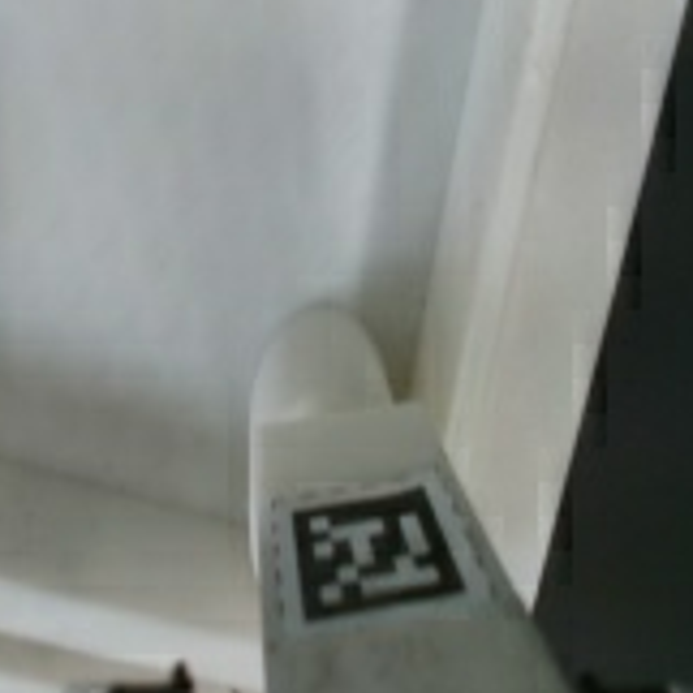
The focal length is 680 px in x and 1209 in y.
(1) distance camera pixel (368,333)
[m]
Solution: About 0.146 m.
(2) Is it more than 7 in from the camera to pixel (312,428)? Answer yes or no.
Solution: No.
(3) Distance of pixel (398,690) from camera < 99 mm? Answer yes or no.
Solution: Yes.
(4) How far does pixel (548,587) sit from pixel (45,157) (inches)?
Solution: About 5.2 in.
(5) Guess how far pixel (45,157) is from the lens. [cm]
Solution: About 13.0 cm.
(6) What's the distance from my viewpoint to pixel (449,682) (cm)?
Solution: About 6.9 cm.
